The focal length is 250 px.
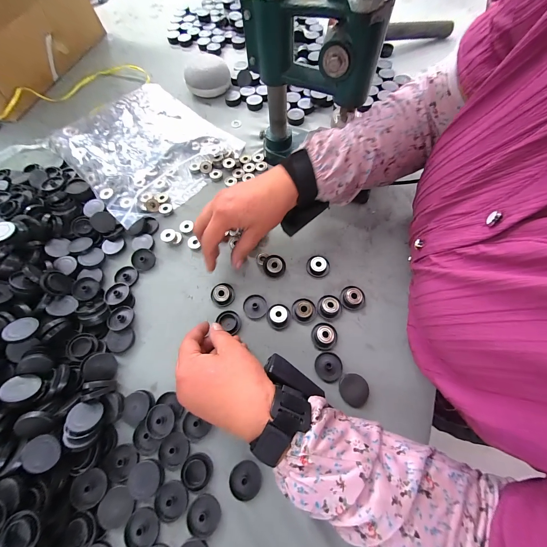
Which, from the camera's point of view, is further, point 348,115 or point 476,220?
point 348,115

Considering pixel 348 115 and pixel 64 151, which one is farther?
pixel 64 151

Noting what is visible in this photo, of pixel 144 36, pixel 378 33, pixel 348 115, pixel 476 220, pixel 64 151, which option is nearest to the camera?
pixel 476 220

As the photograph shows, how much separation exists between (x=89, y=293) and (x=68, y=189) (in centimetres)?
18.7

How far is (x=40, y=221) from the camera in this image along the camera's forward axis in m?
0.353

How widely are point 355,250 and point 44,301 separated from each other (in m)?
0.428

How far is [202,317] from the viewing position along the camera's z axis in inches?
13.27

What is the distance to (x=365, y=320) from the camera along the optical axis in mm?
329

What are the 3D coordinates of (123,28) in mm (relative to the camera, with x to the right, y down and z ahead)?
(-391, -639, 651)

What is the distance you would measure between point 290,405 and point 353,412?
0.350 ft

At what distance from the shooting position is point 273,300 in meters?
0.343

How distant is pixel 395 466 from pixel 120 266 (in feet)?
1.340

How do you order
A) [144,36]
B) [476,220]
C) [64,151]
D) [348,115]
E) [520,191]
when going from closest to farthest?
[520,191] → [476,220] → [348,115] → [64,151] → [144,36]

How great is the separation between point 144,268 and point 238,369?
23.3 centimetres

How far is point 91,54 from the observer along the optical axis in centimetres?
60.8

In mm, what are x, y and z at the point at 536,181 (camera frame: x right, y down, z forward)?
(181, -64, 172)

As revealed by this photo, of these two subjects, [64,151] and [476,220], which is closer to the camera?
[476,220]

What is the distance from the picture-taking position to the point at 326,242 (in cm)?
38.0

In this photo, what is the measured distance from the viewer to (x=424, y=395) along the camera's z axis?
0.296 meters

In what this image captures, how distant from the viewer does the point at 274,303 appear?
34.1 cm

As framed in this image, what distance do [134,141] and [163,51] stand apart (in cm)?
36.4

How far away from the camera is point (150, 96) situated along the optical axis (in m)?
0.484

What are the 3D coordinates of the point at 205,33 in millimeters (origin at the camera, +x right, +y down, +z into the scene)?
(-167, -583, 607)
